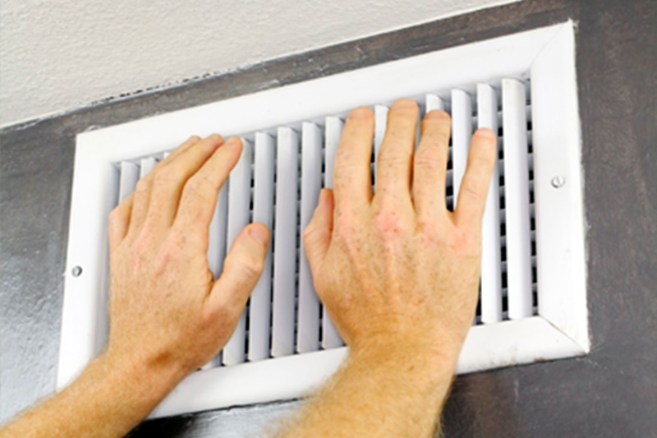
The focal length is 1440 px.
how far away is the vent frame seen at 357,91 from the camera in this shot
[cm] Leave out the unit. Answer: 108.2
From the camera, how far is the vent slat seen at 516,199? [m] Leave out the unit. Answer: 1.004
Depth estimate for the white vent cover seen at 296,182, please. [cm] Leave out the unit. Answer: 108.5
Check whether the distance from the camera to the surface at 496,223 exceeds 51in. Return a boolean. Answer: false
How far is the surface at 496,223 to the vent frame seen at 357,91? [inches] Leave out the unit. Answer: 6.2
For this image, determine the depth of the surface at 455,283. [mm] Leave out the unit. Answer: 944
